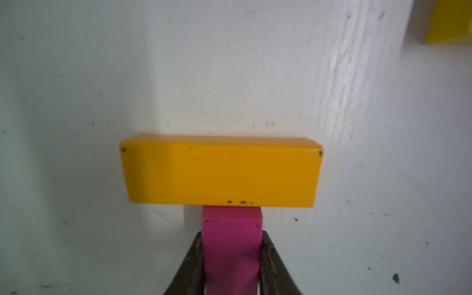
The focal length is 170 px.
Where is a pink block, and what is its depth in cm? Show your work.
Position in the image: (231, 225)
Edges: (203, 250), (260, 250)
Apparent span = 260 - 203 = 57 px
Physical span: about 2.7 cm
Distance = focal length * physical span / apparent span = 170 * 2.7 / 57 = 8.1 cm
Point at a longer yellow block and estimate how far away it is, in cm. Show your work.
Position in the image: (187, 170)
Edges: (123, 168), (318, 173)
Apparent span = sqrt((318 - 123)^2 + (173 - 168)^2) = 195 px
Physical span: about 8.9 cm
Distance = focal length * physical span / apparent span = 170 * 8.9 / 195 = 7.8 cm
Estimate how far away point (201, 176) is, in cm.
7.7
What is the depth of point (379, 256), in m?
0.108
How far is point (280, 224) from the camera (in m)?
0.102
